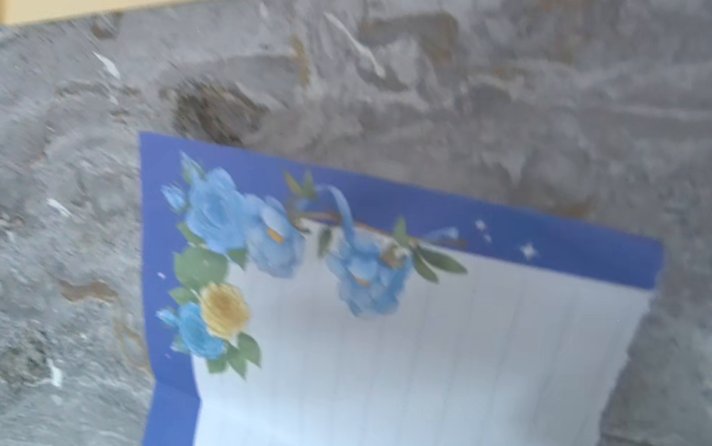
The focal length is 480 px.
Q1. Let me know the depth of the point at column 466, row 343.
A1. Approx. 13.5 centimetres

Q2. Distance from camera to the point at column 245, row 270 minus distance to the point at column 587, row 21: what is it?
A2. Approx. 2.9 centimetres

Q3. Depth estimate for the point at column 278, row 112, please.
A3. Approx. 14.9 centimetres

Q4. Tell me the distance from the viewpoint to the point at column 337, row 80.
A4. Approx. 14.3 centimetres

